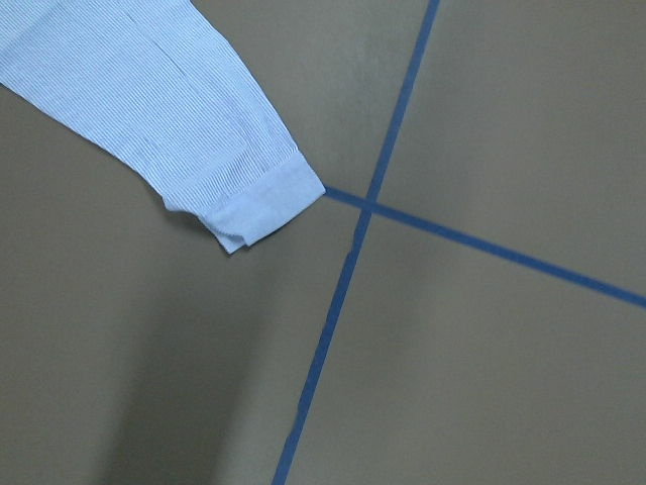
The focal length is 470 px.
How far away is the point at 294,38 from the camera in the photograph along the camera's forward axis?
0.439 m

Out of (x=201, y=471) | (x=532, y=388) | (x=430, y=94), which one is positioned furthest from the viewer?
(x=430, y=94)

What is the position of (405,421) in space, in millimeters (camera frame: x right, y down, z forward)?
(67, 150, 386)

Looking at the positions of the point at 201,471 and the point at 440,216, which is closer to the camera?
the point at 201,471

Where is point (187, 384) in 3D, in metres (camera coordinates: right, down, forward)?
(-0.111, 0.116, 0.378)

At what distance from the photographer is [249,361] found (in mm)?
385

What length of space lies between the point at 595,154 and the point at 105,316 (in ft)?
1.518

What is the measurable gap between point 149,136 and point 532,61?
367 mm

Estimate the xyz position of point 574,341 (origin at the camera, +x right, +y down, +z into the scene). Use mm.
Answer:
(220, 88, 409)

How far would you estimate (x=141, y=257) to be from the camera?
0.393 meters

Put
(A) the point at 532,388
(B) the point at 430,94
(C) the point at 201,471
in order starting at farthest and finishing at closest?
(B) the point at 430,94 > (A) the point at 532,388 > (C) the point at 201,471

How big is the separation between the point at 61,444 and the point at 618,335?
0.475 m

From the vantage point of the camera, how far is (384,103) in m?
0.433

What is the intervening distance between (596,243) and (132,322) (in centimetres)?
41.3

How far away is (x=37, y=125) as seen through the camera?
405 mm

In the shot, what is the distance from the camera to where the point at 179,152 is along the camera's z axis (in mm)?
407

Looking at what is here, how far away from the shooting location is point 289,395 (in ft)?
1.255

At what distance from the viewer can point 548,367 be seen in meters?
0.403

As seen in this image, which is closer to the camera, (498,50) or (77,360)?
(77,360)

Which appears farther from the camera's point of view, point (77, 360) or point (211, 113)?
point (211, 113)

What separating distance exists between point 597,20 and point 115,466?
0.599 meters

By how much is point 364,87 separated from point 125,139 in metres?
0.220

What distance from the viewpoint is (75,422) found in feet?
1.202
